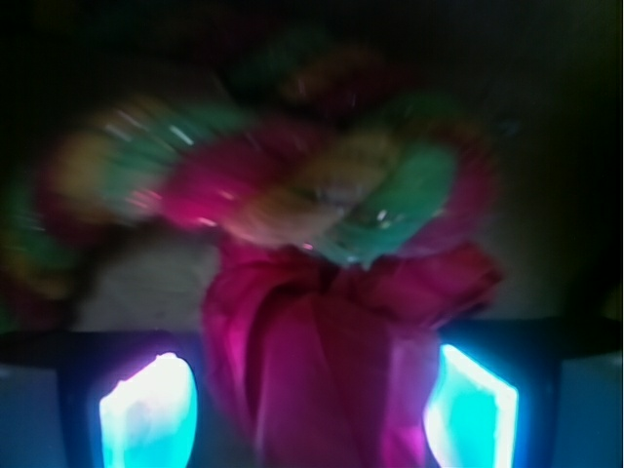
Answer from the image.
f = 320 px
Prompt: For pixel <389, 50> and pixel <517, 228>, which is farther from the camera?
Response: In this photo, of pixel <389, 50> and pixel <517, 228>, the more distant one is pixel <517, 228>.

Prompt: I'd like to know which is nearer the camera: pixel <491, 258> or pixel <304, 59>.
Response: Of pixel <491, 258> and pixel <304, 59>, the camera is closer to pixel <304, 59>.

